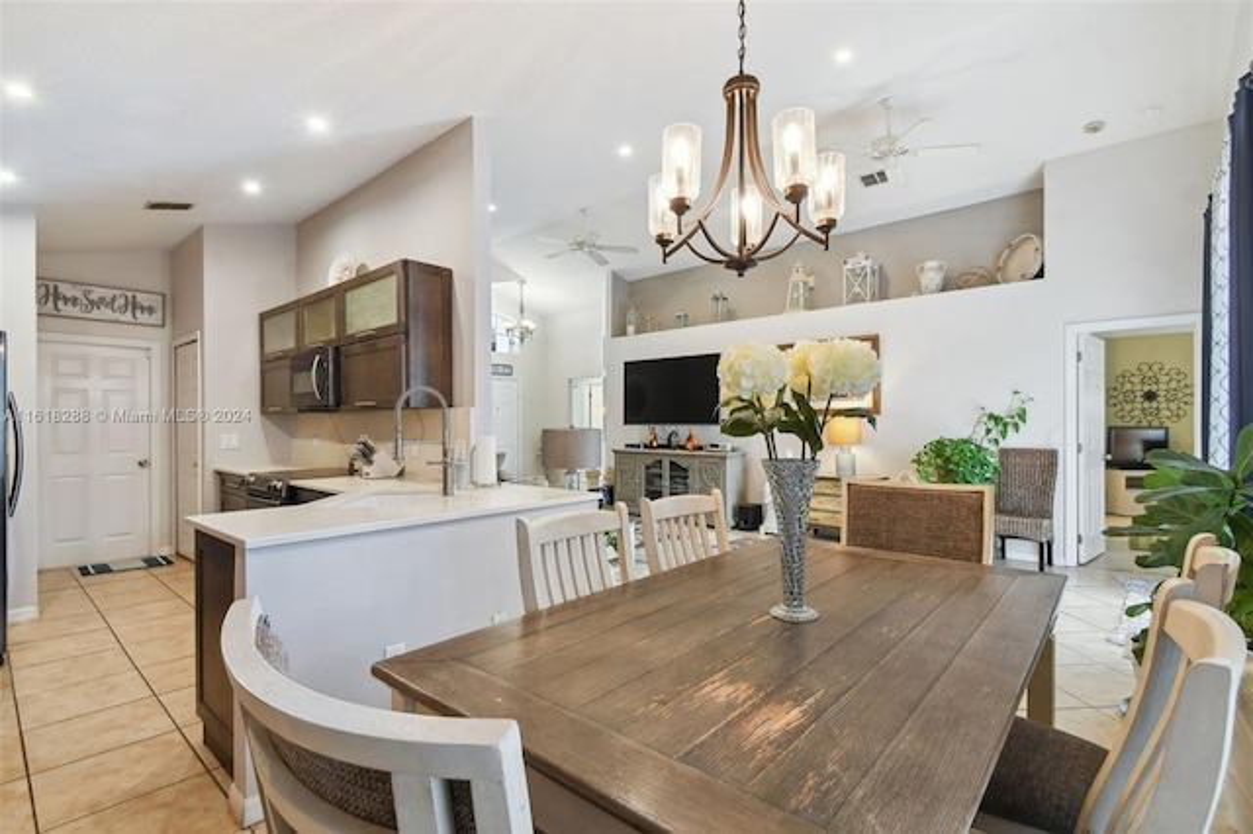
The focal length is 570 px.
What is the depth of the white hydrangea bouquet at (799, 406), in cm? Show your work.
Endpoints: (718, 384), (878, 384)
Actual size ≈ 36.6 cm
Size in pixels = 878 − 718 = 160 px
Depth = focal length × actual size ÷ size in pixels = 570 × 36.6 ÷ 160 = 130.4 cm
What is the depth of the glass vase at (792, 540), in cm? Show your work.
Endpoints: (791, 457), (790, 623)
Actual size ≈ 39.2 cm
Size in pixels = √((791 − 790)² + (623 − 457)²) = 166 px
Depth = focal length × actual size ÷ size in pixels = 570 × 39.2 ÷ 166 = 134.6 cm
